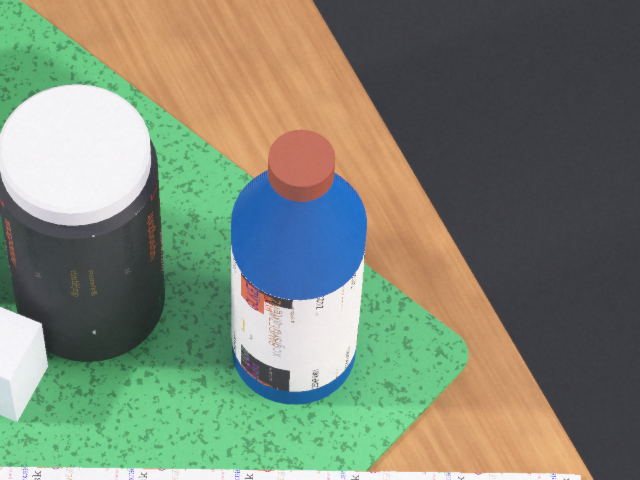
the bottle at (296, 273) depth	4 feet
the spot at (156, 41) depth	4 feet
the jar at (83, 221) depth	4 feet
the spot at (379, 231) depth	4 feet
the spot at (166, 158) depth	4 feet
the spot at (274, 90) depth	4 feet
